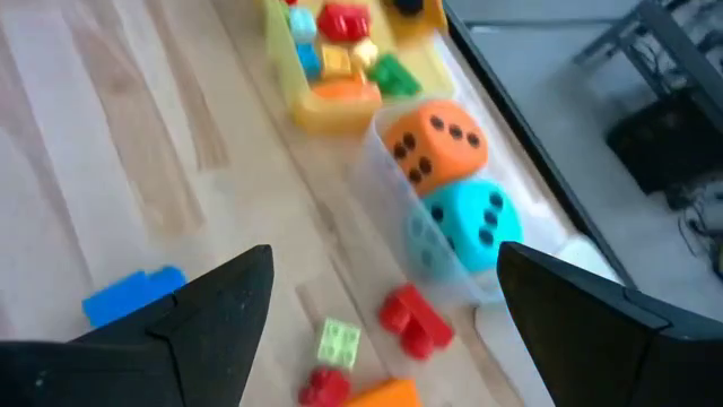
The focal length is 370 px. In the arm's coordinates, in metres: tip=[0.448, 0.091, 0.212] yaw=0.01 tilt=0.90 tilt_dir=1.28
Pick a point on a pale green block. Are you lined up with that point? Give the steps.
Pale green block: at (337, 337)
Where the gripper would land if it went straight down: (276, 344)
Offset right in the picture ≈ 0.045 m
Offset up in the picture ≈ 0.006 m
Picture right, in the arm's axes = (cos(yaw), sin(yaw)) = (cos(0.01), sin(0.01)) = (1.000, 0.010)
Picture up, in the arm's axes = (-sin(yaw), cos(yaw)) = (-0.010, 1.000)
Move = offset right * picture right + offset up * picture up = 0.045 * (1.000, 0.010) + 0.006 * (-0.010, 1.000) = (0.045, 0.006) m
New position = tip + move = (0.448, 0.091) + (0.045, 0.006) = (0.493, 0.097) m
Length of the move = sqrt(0.045^2 + 0.006^2) = 0.045 m
Lined up (within 0.02 m)? 0.045 >= 0.02, so no
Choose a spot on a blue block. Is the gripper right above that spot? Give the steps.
Blue block: at (133, 296)
Where the gripper would land if it went straight down: (276, 344)
Offset right in the picture ≈ -0.103 m
Offset up in the picture ≈ 0.021 m
Picture right, in the arm's axes = (cos(yaw), sin(yaw)) = (cos(0.01), sin(0.01)) = (1.000, 0.010)
Picture up, in the arm's axes = (-sin(yaw), cos(yaw)) = (-0.010, 1.000)
Move = offset right * picture right + offset up * picture up = -0.103 * (1.000, 0.010) + 0.021 * (-0.010, 1.000) = (-0.103, 0.020) m
New position = tip + move = (0.448, 0.091) + (-0.103, 0.020) = (0.345, 0.111) m
Length of the move = sqrt((-0.103)^2 + 0.020^2) = 0.105 m
Lined up (within 0.02 m)? 0.105 >= 0.02, so no
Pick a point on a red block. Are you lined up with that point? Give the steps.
Red block: at (412, 319)
Where the gripper would land if it went straight down: (276, 344)
Offset right in the picture ≈ 0.113 m
Offset up in the picture ≈ 0.024 m
Picture right, in the arm's axes = (cos(yaw), sin(yaw)) = (cos(0.01), sin(0.01)) = (1.000, 0.010)
Picture up, in the arm's axes = (-sin(yaw), cos(yaw)) = (-0.010, 1.000)
Move = offset right * picture right + offset up * picture up = 0.113 * (1.000, 0.010) + 0.024 * (-0.010, 1.000) = (0.113, 0.025) m
New position = tip + move = (0.448, 0.091) + (0.113, 0.025) = (0.561, 0.116) m
Length of the move = sqrt(0.113^2 + 0.025^2) = 0.116 m
Lined up (within 0.02 m)? 0.116 >= 0.02, so no
